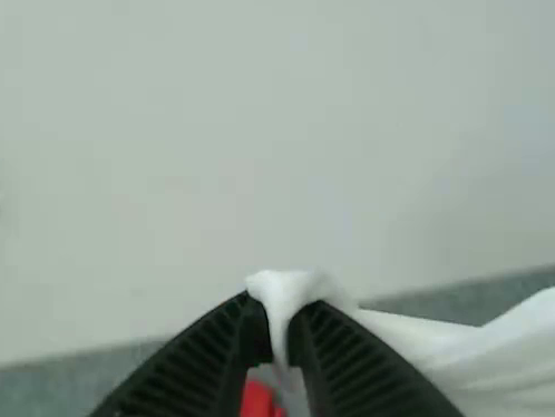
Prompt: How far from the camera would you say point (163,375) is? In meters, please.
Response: 0.096m

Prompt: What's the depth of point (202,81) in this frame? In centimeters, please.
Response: 39.4cm

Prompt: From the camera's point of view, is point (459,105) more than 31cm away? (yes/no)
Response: Yes

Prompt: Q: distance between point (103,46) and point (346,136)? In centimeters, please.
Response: 19.7cm

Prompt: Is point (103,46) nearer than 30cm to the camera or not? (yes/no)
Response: No

